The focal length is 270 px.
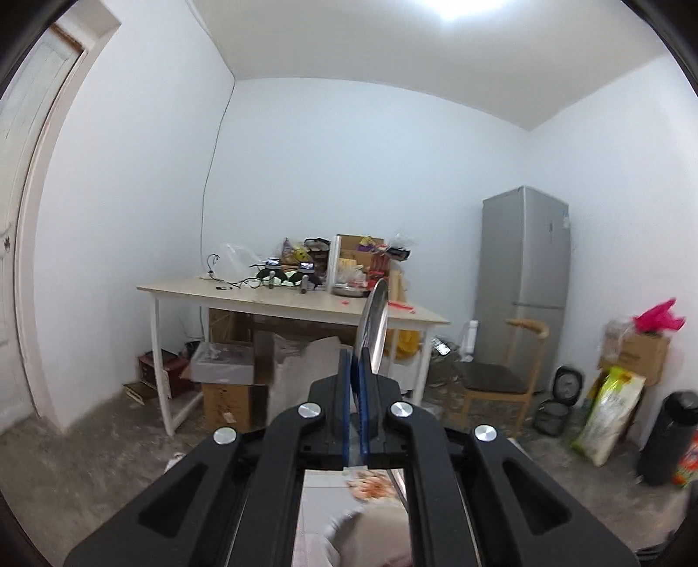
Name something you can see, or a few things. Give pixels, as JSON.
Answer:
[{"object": "metal spoon", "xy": [373, 314]}]

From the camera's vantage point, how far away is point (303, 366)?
1340mm

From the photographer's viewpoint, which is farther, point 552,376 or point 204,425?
point 552,376

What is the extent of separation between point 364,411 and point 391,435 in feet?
0.04

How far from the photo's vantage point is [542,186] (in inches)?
79.64

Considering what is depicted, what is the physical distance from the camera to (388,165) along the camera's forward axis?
2116mm

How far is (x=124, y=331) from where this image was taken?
3.939ft

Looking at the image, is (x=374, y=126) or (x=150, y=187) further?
(x=374, y=126)

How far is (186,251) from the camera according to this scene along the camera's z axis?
6.286 feet

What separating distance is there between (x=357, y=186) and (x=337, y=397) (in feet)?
7.33

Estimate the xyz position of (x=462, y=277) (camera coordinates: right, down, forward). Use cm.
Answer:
(99.3, -14.4, 221.3)

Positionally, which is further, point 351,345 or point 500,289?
point 500,289

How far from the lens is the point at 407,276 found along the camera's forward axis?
7.159 feet

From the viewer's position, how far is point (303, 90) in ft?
6.62

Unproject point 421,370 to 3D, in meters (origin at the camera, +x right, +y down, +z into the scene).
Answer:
(0.267, 0.285, 0.943)

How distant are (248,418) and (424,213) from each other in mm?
1993

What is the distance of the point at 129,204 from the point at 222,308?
3.465 feet

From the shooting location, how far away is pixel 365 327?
12.4cm
